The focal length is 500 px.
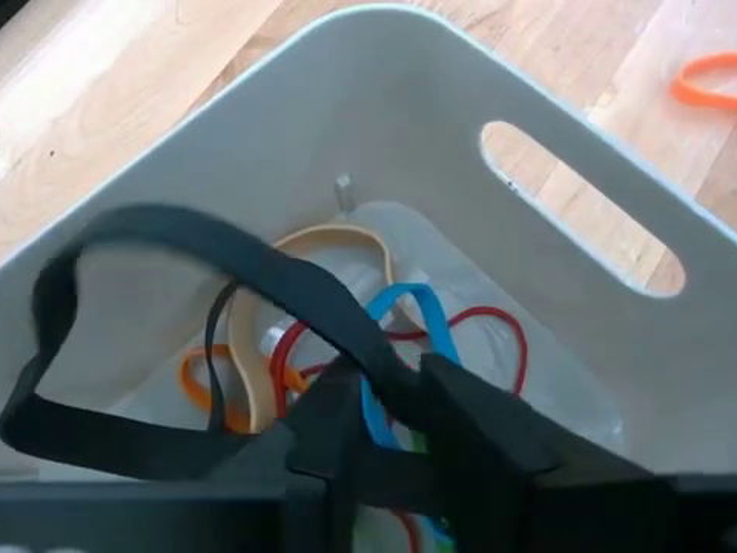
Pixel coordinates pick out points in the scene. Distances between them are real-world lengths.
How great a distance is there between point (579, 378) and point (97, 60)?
23.6 cm

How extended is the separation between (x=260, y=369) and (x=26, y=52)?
0.19 meters

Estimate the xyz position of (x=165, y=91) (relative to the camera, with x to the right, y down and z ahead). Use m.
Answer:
(-0.088, -0.080, 0.209)

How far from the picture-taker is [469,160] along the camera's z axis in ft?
0.45

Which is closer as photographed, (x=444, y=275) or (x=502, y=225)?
(x=502, y=225)

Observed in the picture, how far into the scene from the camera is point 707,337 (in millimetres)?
112

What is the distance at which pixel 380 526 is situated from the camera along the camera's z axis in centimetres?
15.0

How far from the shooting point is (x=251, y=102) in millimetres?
115

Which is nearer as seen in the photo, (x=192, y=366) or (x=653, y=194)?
(x=653, y=194)

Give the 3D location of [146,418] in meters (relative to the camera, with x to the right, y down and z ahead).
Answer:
(-0.075, 0.048, 0.162)

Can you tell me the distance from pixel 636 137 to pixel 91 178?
0.21m

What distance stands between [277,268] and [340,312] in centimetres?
1.6

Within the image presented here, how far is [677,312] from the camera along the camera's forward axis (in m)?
0.12

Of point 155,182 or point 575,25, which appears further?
point 575,25

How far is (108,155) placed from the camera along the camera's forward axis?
0.20 m

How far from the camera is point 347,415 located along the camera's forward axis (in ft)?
0.25

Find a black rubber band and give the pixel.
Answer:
(165, 263)

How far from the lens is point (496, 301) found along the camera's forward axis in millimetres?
171
